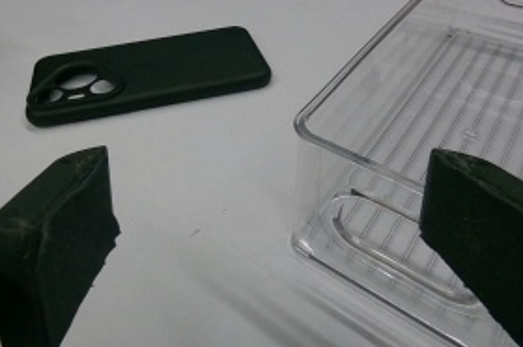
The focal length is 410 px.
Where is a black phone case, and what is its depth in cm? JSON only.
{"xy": [183, 68], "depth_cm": 28.6}
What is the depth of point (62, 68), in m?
0.292
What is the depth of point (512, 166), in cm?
21.5
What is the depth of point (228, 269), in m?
0.183
